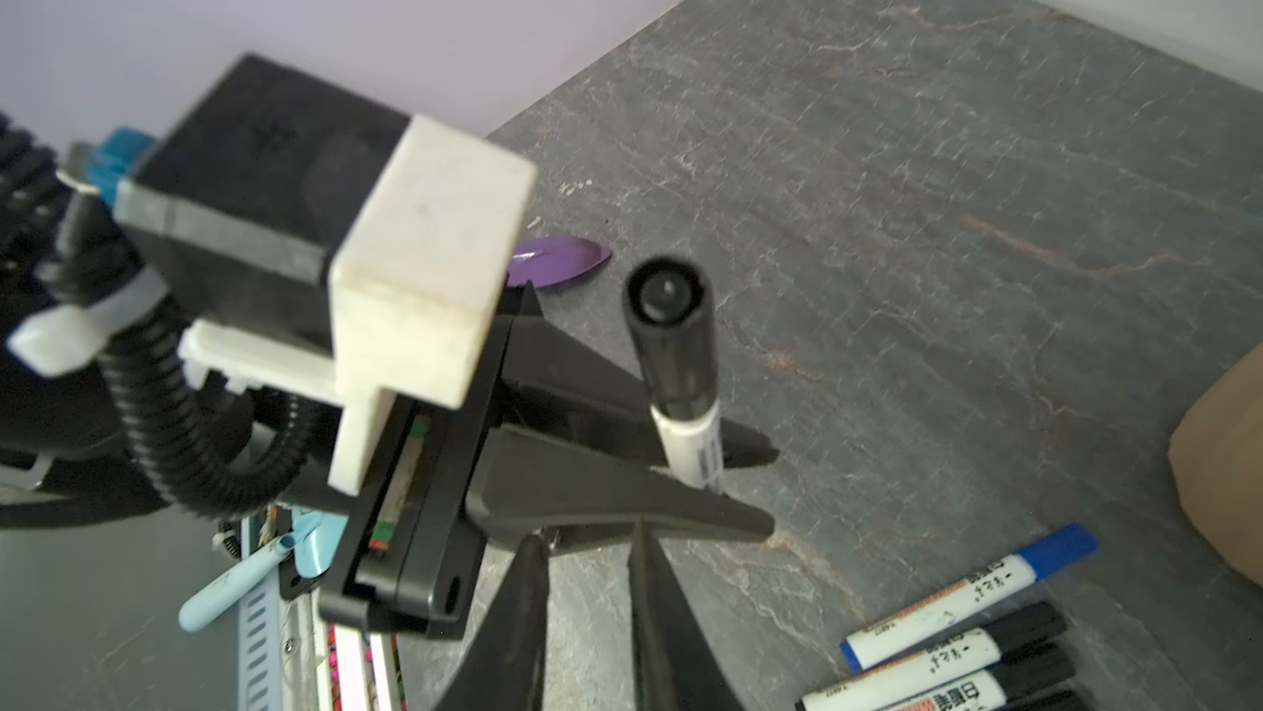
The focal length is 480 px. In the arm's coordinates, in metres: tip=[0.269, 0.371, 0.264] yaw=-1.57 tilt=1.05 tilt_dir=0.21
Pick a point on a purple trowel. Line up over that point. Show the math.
Purple trowel: at (552, 259)
Going straight down, the gripper lands at: (721, 588)
Offset right in the image ≈ -0.113 m
Offset up in the image ≈ 0.245 m
Image right, in the arm's axes = (cos(yaw), sin(yaw)) = (cos(-1.57), sin(-1.57)) = (0.001, -1.000)
Image up, in the arm's axes = (-sin(yaw), cos(yaw)) = (1.000, 0.001)
Move = offset right × image right + offset up × image up = -0.113 × (0.001, -1.000) + 0.245 × (1.000, 0.001) = (0.245, 0.113) m
New position = tip + move = (0.269, 0.371) + (0.245, 0.113) = (0.514, 0.484) m
Distance to move = √(0.245² + 0.113²) = 0.270 m
Lined up to begin with (within 0.02 m)? 0.270 ≥ 0.02, so no
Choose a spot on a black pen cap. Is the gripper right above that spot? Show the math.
Black pen cap: at (681, 364)
Going straight down, the gripper lands at: (721, 588)
Offset right in the image ≈ 0.027 m, after correcting for the viewing angle (in raw pixels, the point is left of the landing spot)
Offset up in the image ≈ 0.026 m
Image right, in the arm's axes = (cos(yaw), sin(yaw)) = (cos(-1.57), sin(-1.57)) = (0.001, -1.000)
Image up, in the arm's axes = (-sin(yaw), cos(yaw)) = (1.000, 0.001)
Move = offset right × image right + offset up × image up = 0.027 × (0.001, -1.000) + 0.026 × (1.000, 0.001) = (0.026, -0.027) m
New position = tip + move = (0.269, 0.371) + (0.026, -0.027) = (0.295, 0.344) m
Distance to move = √(0.026² + (-0.027)²) = 0.037 m
Lined up (within 0.02 m)? 0.037 ≥ 0.02, so no
